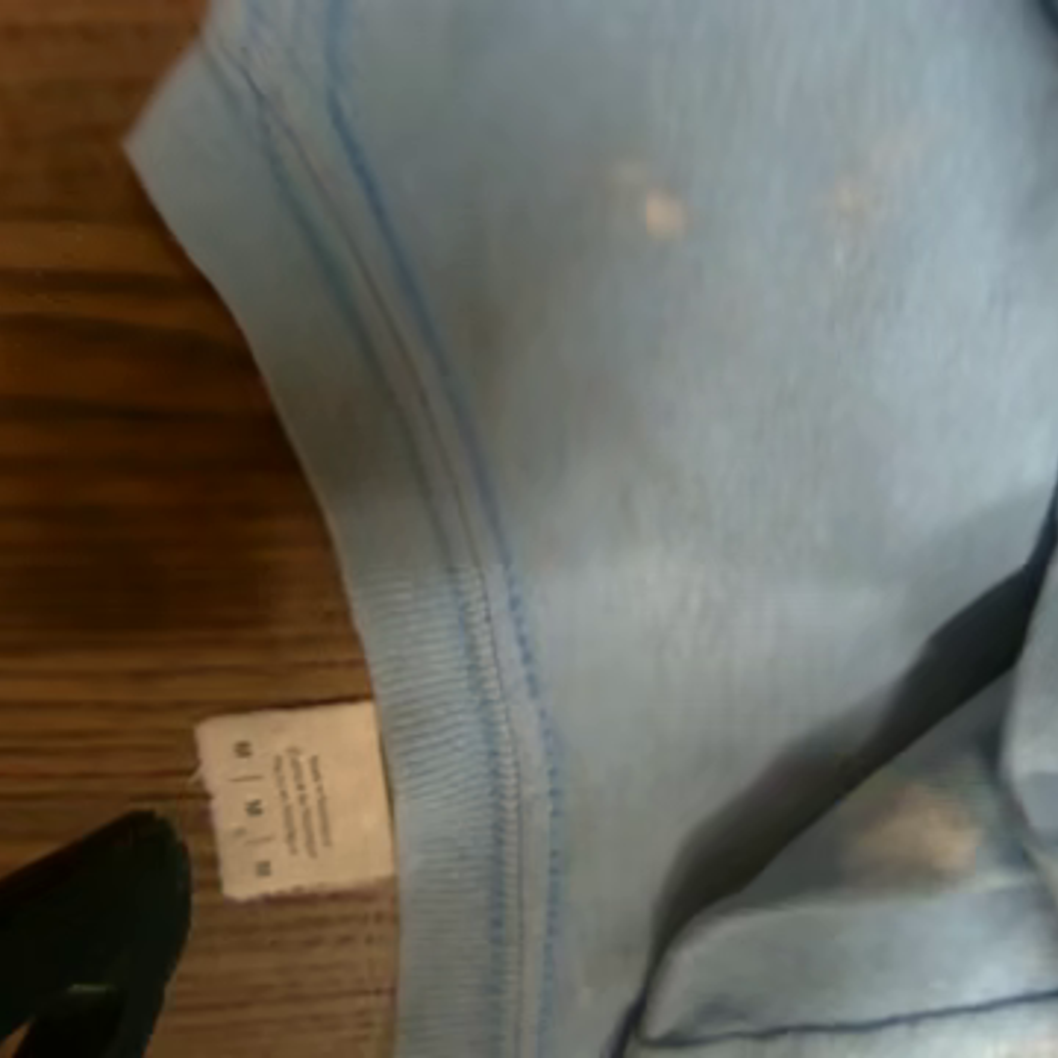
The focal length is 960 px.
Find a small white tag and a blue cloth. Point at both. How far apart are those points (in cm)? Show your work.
Small white tag: pixel (289, 759), depth ~ 12.6 cm
Blue cloth: pixel (806, 318), depth ~ 12.1 cm
Gap in the image plane ~ 8.8 cm
Depth gap = 12.6 - 12.1 = 0.5 cm
Total distance = sqrt(gap in the image plane**2 + depth gap**2) = sqrt(8.8**2 + 0.5**2) = 8.8 cm
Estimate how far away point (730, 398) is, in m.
0.122
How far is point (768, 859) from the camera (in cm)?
13.7
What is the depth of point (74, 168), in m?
0.107
